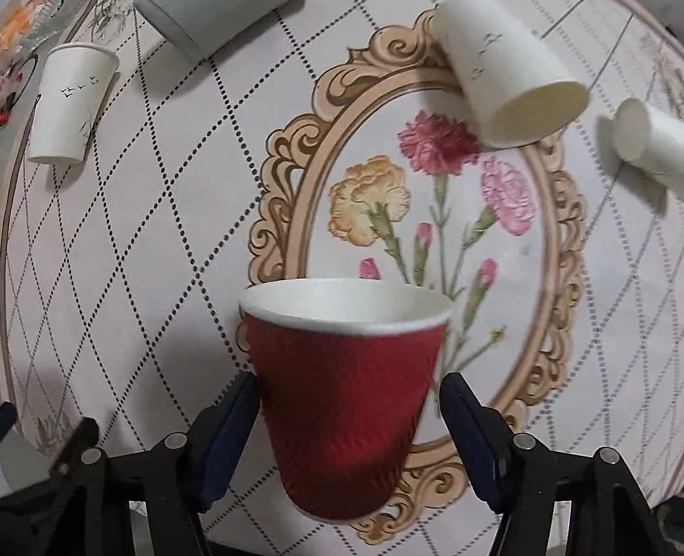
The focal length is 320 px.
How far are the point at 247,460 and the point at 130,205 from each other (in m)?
0.190

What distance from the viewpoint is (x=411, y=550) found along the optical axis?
0.177m

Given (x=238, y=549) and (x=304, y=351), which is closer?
(x=304, y=351)

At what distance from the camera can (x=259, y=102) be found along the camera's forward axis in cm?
17.5

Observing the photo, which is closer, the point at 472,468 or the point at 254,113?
the point at 472,468

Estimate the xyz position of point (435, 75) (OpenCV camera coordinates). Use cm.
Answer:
(6.0, -13.3, 17.1)

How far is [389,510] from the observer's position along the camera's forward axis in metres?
0.177

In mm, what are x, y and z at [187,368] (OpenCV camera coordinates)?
(-99, 56, 180)

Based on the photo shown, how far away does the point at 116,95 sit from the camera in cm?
18.0

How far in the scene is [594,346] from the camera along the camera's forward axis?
170 millimetres

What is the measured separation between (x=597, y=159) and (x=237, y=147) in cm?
25.4

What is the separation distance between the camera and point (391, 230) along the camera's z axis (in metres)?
0.174

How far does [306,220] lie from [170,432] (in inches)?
6.81

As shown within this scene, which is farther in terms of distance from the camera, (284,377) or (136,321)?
(136,321)

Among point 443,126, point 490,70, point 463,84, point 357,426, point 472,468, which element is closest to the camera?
point 472,468

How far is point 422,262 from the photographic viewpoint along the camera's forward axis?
6.84 inches

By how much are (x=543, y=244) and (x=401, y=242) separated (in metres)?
0.094

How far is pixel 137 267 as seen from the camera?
0.180 metres

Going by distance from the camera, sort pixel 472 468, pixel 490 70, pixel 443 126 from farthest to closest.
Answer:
pixel 443 126 > pixel 490 70 > pixel 472 468

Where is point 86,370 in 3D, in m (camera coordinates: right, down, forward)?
(-0.205, 0.070, 0.184)

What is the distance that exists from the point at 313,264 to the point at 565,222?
0.165 metres

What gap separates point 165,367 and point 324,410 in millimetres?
145

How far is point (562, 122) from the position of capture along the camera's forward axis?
14.0 cm
